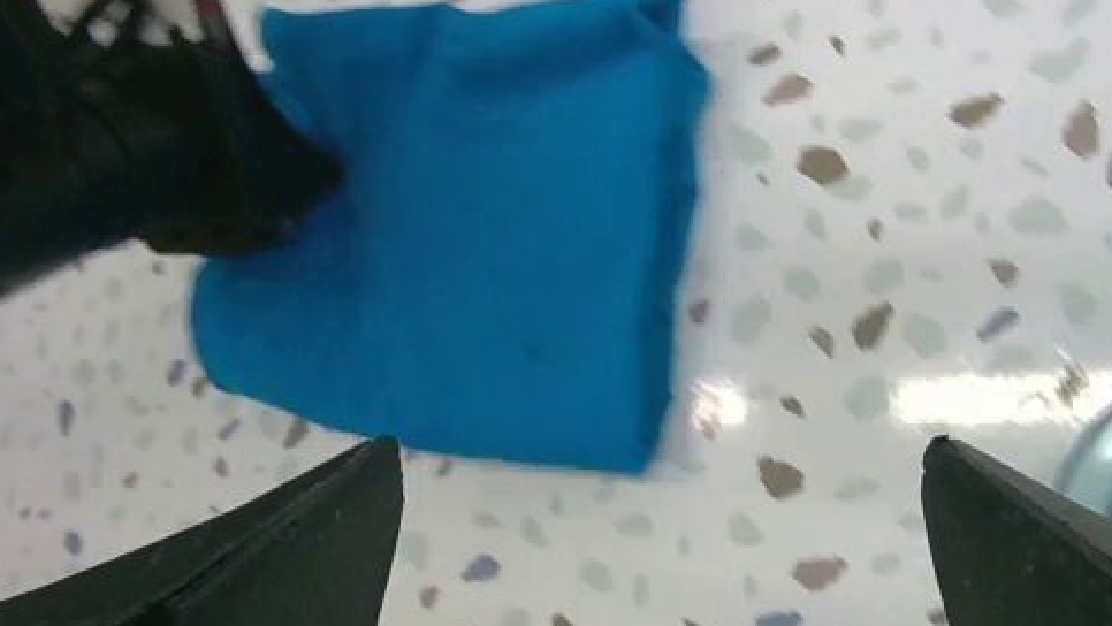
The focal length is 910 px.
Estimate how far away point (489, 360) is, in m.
0.38
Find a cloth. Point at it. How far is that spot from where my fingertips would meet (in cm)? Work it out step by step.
Where the fingertips would meet: pixel (659, 464), depth ≈ 14.9 cm
Cloth: pixel (473, 304), depth ≈ 38.4 cm
Forward = object depth − fingertip depth = 38.4 − 14.9 = 23.5 cm
Right of the fingertips ≈ -8.1 cm
Down from the fingertips ≈ -3.9 cm
Total distance = √(forward² + right² + down²) = √(23.5² + (-8.1)² + (-3.9)²) = 25.2 cm
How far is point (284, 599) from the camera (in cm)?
10.4
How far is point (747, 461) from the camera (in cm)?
36.1
